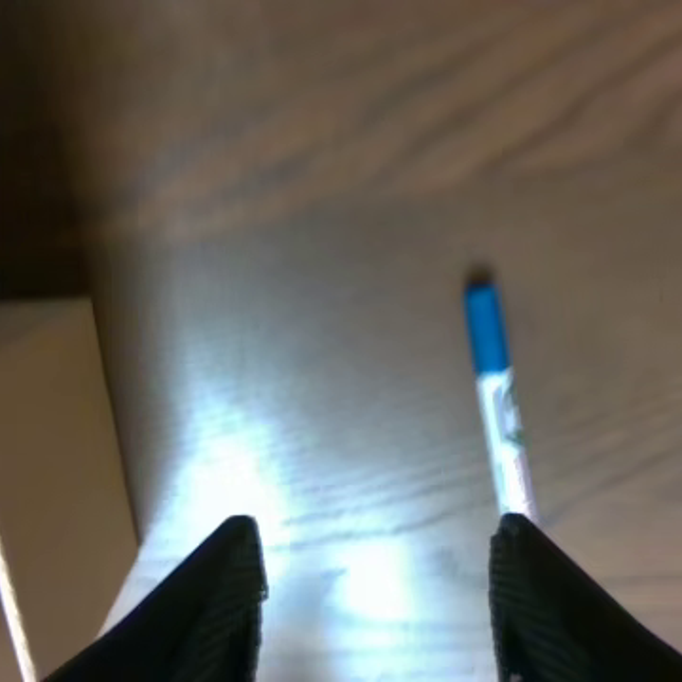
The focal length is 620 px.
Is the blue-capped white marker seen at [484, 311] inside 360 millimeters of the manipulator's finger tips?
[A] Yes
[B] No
A
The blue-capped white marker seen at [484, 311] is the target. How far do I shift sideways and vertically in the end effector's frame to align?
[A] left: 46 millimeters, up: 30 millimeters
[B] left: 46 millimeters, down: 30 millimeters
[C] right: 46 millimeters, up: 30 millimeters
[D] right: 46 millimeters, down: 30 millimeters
D
